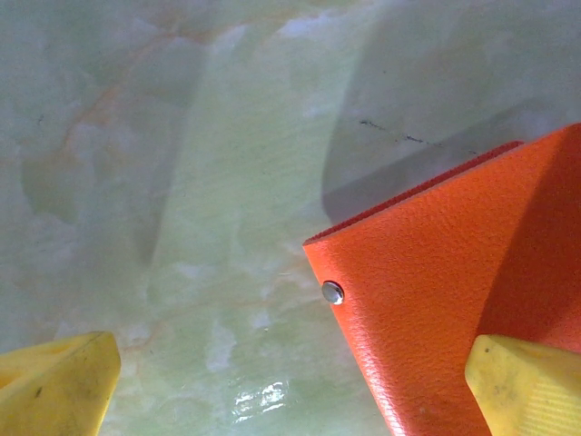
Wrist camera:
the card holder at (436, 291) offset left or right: right: 0.035 meters
